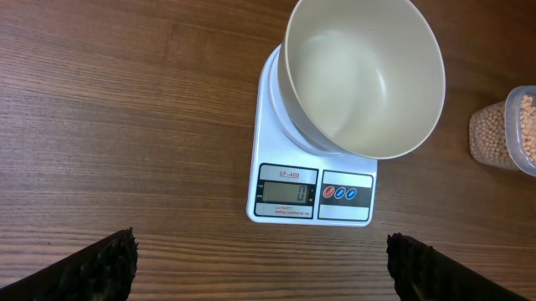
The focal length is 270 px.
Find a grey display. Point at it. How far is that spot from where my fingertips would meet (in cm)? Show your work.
Where the fingertips would meet: pixel (266, 247), depth: about 9.5 cm
Grey display: pixel (283, 192), depth: about 28.7 cm
Ahead = object depth - fingertip depth = 28.7 - 9.5 = 19.2 cm
Right of the fingertips: about 1.6 cm
Down from the fingertips: about 1.0 cm
Distance = sqrt(ahead^2 + right^2 + down^2) = sqrt(19.2^2 + 1.6^2 + 1.0^2) = 19.3 cm
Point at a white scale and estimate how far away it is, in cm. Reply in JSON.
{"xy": [311, 182], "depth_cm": 29.6}
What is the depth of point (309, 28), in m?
0.267
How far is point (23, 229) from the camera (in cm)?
23.1
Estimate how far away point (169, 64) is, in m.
0.285
